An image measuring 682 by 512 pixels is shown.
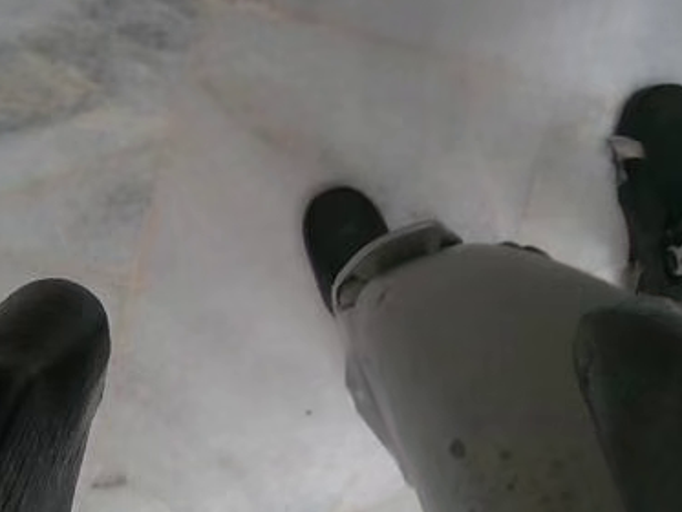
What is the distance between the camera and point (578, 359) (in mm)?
107

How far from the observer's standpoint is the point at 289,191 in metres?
0.585

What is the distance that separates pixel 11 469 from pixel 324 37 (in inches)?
21.50

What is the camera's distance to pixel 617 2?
1.940 ft

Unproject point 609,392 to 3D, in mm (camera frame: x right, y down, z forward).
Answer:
(34, 17, 96)

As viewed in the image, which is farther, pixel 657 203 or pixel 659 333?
pixel 657 203

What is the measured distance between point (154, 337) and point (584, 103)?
0.387m

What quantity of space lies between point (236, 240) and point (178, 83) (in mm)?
129

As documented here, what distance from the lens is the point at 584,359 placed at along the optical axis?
104 millimetres

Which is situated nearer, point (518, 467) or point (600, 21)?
point (518, 467)

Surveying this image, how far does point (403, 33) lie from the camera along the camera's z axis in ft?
1.909

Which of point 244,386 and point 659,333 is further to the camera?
point 244,386

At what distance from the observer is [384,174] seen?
0.589m

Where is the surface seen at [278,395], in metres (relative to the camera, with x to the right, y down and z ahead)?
(-0.052, 0.115, 0.607)

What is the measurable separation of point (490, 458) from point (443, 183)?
47.6 centimetres

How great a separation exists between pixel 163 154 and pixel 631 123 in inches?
14.20

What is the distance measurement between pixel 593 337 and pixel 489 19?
0.527 metres

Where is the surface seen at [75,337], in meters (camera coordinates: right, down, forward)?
(-0.032, 0.010, 0.087)

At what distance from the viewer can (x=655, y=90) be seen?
0.589m

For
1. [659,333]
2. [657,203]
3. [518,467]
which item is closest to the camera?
[659,333]

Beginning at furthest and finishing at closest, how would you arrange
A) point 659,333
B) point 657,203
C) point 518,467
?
point 657,203
point 518,467
point 659,333

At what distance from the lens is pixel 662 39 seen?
1.958ft

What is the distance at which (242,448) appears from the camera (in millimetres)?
612
